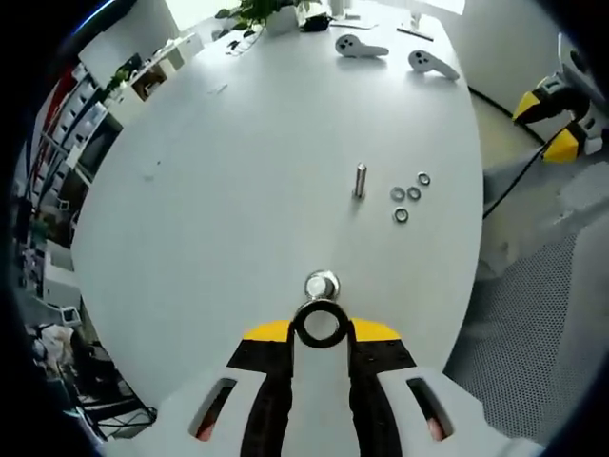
Question: I want the depth gap: how far behind the thin stud at 361,181 is the table at 238,170?
Answer: approx. 7.1 centimetres

Question: Verify: point 198,353 has smaller depth from the camera than point 425,140. Write 1 for yes and 0 for no.
Answer: 1

Question: what is distance of point 411,391 to the camera
Answer: approx. 4.9 centimetres

Question: What depth does the camera see point 275,161 at?
Answer: approx. 26.9 centimetres

Question: How far away from the viewer does point 361,284 sit?
Answer: approx. 21.1 centimetres

Question: Please tell me the depth of point 273,226 as seen from the camera.
Answer: approx. 24.1 centimetres

